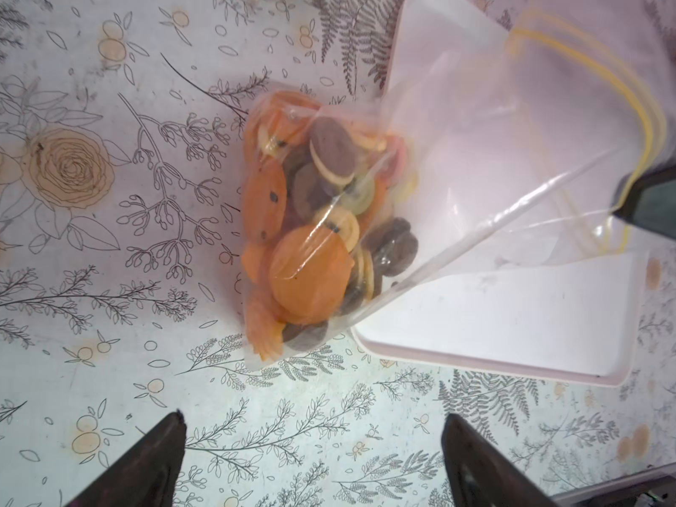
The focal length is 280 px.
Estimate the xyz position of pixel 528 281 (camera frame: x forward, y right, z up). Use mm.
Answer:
(284, 180, -25)

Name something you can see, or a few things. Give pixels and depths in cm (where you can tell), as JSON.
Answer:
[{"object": "clear ziploc bag", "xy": [491, 153]}, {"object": "cookies", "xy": [315, 220]}, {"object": "white tray", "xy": [513, 325], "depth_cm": 27.6}]

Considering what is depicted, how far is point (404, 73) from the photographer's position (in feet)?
0.735

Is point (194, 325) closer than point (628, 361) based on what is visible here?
Yes

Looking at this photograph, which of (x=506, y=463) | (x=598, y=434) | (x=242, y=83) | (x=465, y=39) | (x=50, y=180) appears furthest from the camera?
(x=598, y=434)

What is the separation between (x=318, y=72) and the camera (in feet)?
0.650

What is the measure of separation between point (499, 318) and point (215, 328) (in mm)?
243

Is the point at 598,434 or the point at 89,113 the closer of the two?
the point at 89,113

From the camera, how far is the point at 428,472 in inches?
9.38

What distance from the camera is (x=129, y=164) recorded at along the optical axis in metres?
0.150

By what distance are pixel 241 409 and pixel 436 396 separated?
158 mm

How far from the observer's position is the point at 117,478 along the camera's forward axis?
0.061 meters

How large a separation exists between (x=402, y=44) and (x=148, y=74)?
0.178 meters

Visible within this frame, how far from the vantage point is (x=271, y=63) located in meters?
0.185

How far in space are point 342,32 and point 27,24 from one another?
177 millimetres

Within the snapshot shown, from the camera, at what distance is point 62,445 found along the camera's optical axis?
0.136m

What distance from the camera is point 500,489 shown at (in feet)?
0.216

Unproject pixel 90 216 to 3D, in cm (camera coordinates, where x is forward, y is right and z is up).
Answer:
(14.3, -13.3, 1.9)
